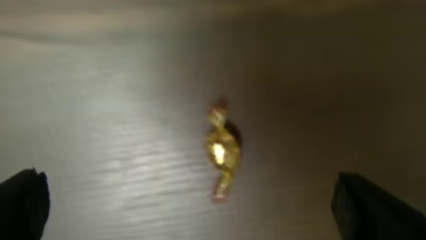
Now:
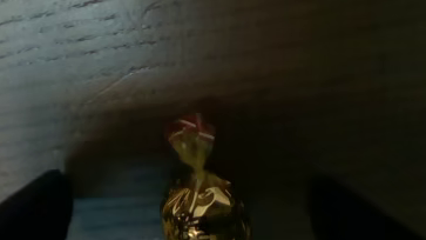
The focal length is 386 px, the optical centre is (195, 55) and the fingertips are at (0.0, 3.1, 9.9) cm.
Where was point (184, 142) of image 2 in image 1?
[214, 117]
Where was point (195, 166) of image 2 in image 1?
[220, 120]
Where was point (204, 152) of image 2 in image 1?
[222, 120]
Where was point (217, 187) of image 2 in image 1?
[228, 132]
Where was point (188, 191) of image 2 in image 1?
[217, 130]
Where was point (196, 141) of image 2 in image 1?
[218, 116]
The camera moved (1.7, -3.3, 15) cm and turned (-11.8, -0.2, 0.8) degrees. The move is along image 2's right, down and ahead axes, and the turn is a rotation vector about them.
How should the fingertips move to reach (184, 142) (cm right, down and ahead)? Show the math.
In image 1: (214, 117)
Lens distortion: small
Corrected for the turn = (214, 117) rotated by (11.8, 0.2, -0.8) degrees = (215, 37)
Disparity in y = 37 - 142 = -105 px
Pixels from centre = 37 - 55 = -18 px
Depth = (focal length * move down - pixels from centre * move ahead) / disparity = (386 * (-3.3) - (-18) * 15) / (-105) = (-1273.8 - (-270)) / (-105) = -1003.8 / (-105) = 9.6 cm
Right of the camera = (x - centre x) * depth / focal length = (184 - 195) * 9.6 / 386 = -0.3 cm
Down from the camera = (y - centre y) * depth / focal length = (142 - 55) * 9.6 / 386 = 2.2 cm
From the fingertips = (right, down, depth) - fingertips = (-0.3, 2.2, 9.6) - (0.0, 3.1, 9.9) = (-0.3, -0.9, -0.3) cm
Between the fingers? yes
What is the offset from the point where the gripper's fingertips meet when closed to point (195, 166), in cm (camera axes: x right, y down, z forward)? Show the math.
In image 1: (220, 120)
Lens distortion: small
Corrected for the turn = (220, 120) rotated by (11.8, 0.2, -0.8) degrees = (221, 40)
Disparity in y = 40 - 166 = -126 px
Pixels from centre = 40 - 55 = -15 px
Depth = (focal length * move down - pixels from centre * move ahead) / disparity = (386 * (-3.3) - (-15) * 15) / (-126) = (-1273.8 - (-225)) / (-126) = -1048.8 / (-126) = 8.3 cm
Right of the camera = (x - centre x) * depth / focal length = (195 - 195) * 8.3 / 386 = 0.0 cm
Down from the camera = (y - centre y) * depth / focal length = (166 - 55) * 8.3 / 386 = 2.4 cm
From the fingertips = (right, down, depth) - fingertips = (0.0, 2.4, 8.3) - (0.0, 3.1, 9.9) = (0.0, -0.7, -1.6) cm
Between the fingers? maybe
